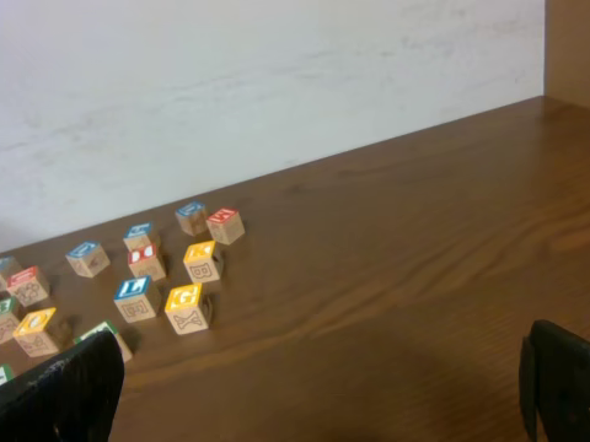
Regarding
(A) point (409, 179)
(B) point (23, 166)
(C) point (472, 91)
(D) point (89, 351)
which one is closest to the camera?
(D) point (89, 351)

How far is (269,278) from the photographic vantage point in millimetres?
403

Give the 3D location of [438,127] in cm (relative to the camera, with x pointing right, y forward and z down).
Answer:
(23.5, 64.1, -15.4)

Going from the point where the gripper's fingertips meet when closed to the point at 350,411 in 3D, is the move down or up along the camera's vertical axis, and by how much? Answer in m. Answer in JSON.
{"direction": "down", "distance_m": 0.092}

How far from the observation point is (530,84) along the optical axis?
0.64 metres

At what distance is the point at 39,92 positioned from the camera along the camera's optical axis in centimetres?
51.9

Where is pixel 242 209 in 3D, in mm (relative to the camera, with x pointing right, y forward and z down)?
(-70, 545, -16)

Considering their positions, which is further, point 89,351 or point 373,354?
point 373,354

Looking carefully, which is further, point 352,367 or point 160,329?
point 160,329

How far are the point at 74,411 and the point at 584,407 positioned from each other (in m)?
0.10

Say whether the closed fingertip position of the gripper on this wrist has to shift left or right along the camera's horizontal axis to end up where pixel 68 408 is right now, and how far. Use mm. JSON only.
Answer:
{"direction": "left", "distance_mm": 47}

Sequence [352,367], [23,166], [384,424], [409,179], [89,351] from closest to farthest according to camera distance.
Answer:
[89,351] → [384,424] → [352,367] → [409,179] → [23,166]

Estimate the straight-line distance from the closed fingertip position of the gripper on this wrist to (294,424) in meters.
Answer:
0.20

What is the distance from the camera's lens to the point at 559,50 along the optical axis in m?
0.59

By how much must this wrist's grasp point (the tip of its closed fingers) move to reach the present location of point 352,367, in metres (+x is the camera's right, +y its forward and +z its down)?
(0.038, 0.195, 0.073)

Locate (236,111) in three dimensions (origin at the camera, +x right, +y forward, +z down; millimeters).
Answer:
(-83, 576, -158)

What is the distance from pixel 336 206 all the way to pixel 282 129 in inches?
6.90

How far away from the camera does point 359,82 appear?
0.59 m

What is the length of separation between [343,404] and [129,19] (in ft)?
1.65

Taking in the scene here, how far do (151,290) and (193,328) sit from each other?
0.06 meters

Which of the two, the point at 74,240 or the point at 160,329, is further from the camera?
the point at 74,240

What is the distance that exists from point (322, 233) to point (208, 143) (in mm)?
246

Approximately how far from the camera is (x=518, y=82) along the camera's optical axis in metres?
0.64

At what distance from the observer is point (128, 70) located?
527 millimetres

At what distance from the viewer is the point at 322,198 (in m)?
0.52

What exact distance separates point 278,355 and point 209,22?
0.43 meters

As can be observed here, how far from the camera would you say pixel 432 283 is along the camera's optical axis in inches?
13.56
